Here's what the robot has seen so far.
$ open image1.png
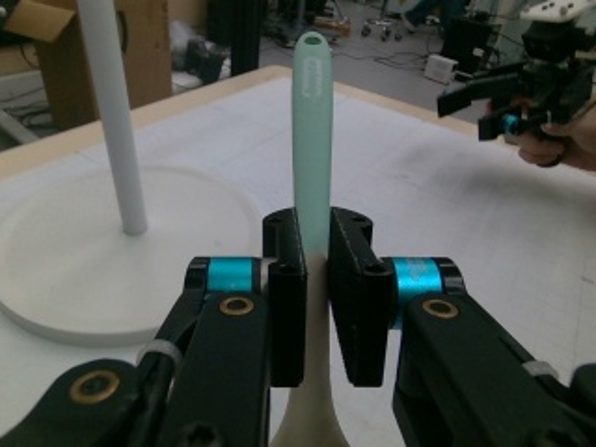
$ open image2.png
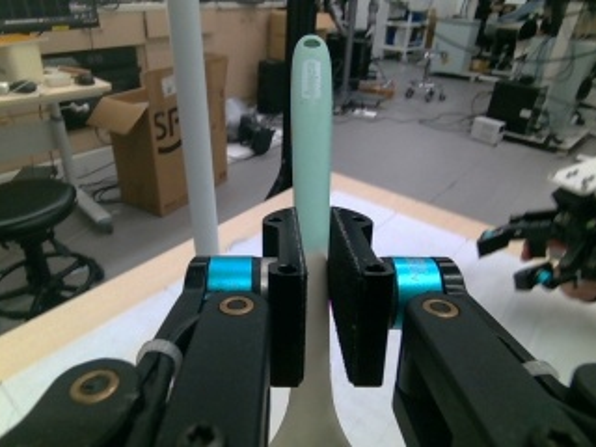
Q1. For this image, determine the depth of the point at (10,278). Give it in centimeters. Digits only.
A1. 137

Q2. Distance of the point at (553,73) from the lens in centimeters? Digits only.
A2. 308

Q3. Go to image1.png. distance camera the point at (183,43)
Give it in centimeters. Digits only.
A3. 248

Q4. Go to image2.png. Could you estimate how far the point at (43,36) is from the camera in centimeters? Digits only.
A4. 213

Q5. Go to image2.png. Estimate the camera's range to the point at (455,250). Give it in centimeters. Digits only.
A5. 64

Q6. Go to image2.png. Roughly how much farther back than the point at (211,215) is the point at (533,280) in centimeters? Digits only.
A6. 16

